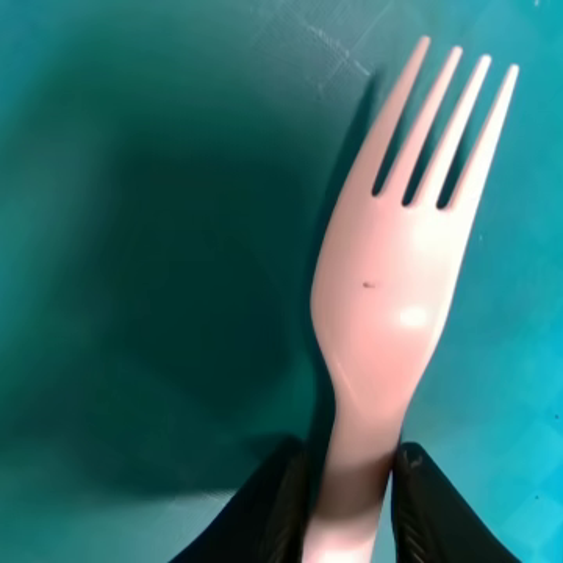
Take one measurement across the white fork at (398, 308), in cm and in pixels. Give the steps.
Real span ~ 2.3 cm
Edges: (313, 284), (444, 322)
Span in the image = sqrt((444 - 313)**2 + (322 - 284)**2) = 136 px
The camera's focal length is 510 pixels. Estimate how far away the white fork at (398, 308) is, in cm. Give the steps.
Distance from the camera = focal length * real span / span in the image = 510 * 2.3 / 136 = 8.6 cm
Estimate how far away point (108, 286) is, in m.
0.08
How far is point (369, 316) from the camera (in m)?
0.08
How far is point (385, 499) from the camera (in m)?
0.10
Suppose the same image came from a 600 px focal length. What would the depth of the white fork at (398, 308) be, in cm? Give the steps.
Distance from the camera = focal length * real span / span in the image = 600 * 2.3 / 136 = 10.1 cm
